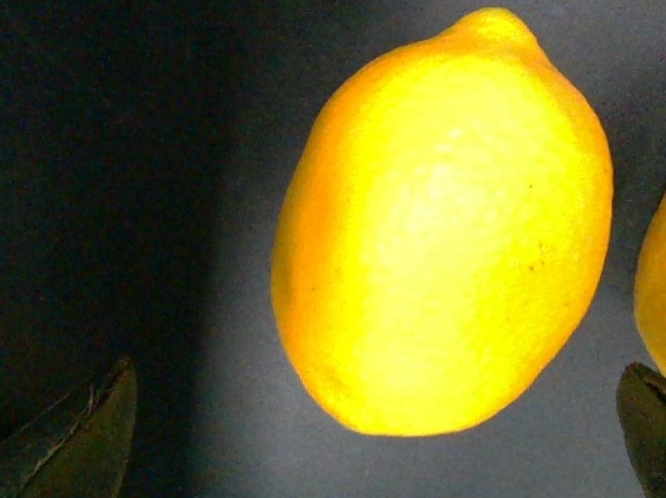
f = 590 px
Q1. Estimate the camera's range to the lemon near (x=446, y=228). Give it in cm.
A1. 9.2 cm

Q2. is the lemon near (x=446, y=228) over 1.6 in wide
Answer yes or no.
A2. yes

